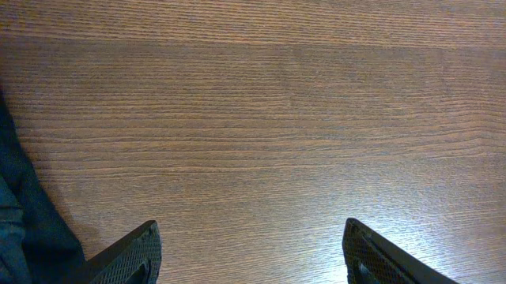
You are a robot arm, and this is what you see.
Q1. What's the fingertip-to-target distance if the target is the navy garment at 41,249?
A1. About 171 mm.

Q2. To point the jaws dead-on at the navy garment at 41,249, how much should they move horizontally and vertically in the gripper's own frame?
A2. 146 mm left / 72 mm down.

